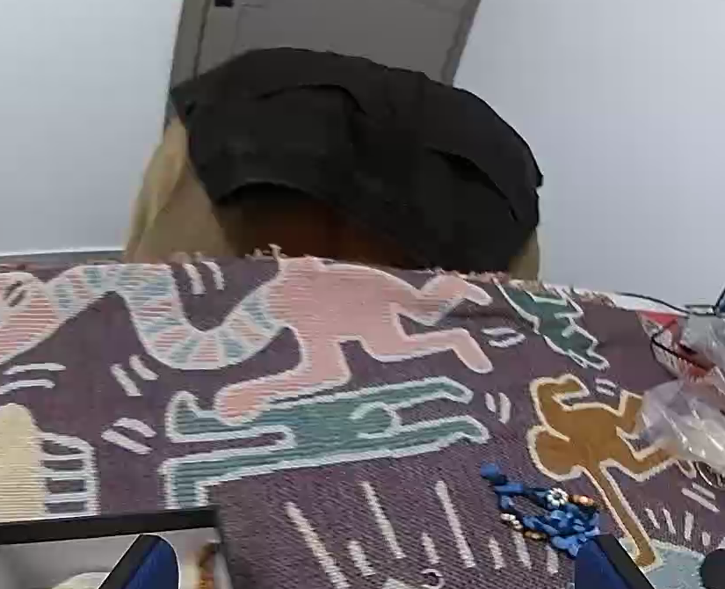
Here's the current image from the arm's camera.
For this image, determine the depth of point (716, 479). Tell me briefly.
Its depth is about 39.0 cm.
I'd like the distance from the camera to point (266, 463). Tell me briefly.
Estimated at 30.3 cm.
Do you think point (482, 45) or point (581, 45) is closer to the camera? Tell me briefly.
Point (581, 45) is closest.
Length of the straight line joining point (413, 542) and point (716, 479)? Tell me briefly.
Estimated: 31.3 cm.
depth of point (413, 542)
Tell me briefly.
The camera is 27.9 cm from point (413, 542).
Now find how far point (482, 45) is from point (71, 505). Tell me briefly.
~169.2 cm
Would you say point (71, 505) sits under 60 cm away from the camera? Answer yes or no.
yes
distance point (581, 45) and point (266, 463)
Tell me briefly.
Somewhere around 131.4 cm.
